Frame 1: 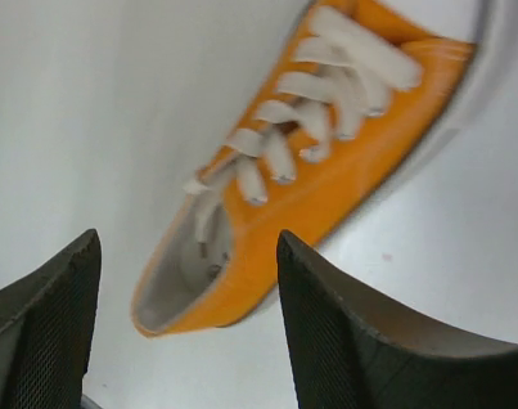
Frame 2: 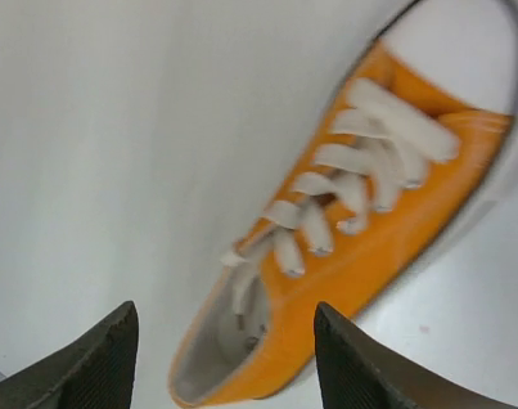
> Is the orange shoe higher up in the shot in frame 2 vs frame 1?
no
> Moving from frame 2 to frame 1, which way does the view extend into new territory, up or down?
down
